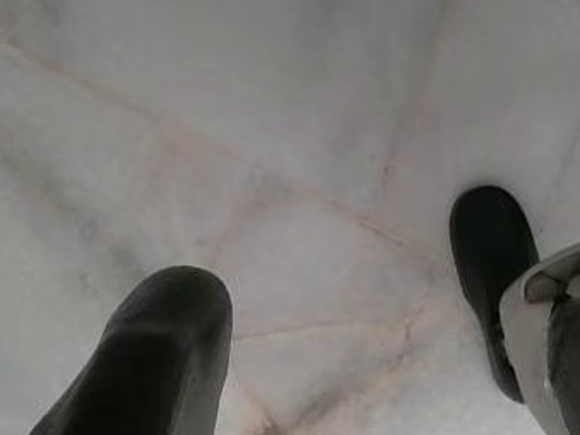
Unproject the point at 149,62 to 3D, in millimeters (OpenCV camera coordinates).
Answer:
(-127, -139, 642)

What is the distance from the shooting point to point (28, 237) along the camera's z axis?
0.673 m

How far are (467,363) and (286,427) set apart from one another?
178mm

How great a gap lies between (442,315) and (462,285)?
34mm

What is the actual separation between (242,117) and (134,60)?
11.0 centimetres

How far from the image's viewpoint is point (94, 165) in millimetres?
658

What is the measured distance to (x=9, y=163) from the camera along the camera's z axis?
0.669 m

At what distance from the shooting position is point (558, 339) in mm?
102

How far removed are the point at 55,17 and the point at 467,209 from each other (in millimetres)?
409

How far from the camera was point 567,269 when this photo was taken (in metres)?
0.344

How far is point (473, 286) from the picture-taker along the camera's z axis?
59.5 centimetres

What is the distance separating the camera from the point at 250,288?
25.49 inches

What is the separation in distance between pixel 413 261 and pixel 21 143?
378 mm

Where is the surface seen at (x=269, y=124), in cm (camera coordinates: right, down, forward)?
(-1.9, -8.3, 63.4)

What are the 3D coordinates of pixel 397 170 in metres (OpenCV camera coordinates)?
(0.095, -0.041, 0.622)

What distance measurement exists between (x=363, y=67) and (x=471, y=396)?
0.310m

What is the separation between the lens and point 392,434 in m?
0.636

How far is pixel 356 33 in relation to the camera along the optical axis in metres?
0.617

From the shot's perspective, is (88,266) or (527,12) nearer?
(527,12)

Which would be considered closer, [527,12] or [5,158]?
[527,12]
